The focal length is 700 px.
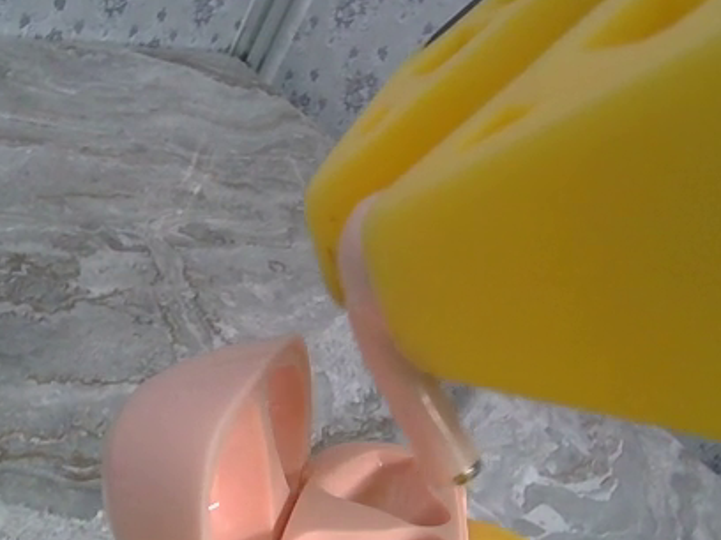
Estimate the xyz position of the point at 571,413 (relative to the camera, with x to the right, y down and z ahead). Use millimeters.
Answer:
(162, 111, 533)

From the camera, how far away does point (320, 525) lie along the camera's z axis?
0.072 meters

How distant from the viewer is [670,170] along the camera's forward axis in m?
0.041

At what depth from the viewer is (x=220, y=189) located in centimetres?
51.1

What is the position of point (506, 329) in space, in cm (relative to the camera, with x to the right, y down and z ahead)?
(1.1, 0.4, 5.2)

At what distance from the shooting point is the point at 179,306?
0.387 metres

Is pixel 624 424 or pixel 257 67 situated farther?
pixel 257 67

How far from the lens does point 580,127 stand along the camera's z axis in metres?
0.043

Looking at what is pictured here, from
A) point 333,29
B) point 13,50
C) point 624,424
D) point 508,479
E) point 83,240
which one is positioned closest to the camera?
point 83,240

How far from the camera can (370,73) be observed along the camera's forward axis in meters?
0.748

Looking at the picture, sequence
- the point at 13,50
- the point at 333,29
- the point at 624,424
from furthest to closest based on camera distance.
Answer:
the point at 333,29 > the point at 624,424 > the point at 13,50

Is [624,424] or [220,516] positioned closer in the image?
[220,516]

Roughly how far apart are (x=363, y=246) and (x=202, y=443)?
0.022 m

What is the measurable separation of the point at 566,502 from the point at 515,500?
4.8cm

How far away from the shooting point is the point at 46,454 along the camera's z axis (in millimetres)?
273

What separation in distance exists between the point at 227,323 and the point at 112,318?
69 millimetres

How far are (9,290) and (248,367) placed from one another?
11.97 inches

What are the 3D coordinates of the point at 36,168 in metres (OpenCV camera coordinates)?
(-0.197, -0.062, 0.415)

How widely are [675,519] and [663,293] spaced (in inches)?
20.75

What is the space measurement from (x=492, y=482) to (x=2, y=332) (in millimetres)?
285

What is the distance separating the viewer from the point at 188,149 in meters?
0.533

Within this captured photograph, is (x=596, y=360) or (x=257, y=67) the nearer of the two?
(x=596, y=360)

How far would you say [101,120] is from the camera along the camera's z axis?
49.8 centimetres
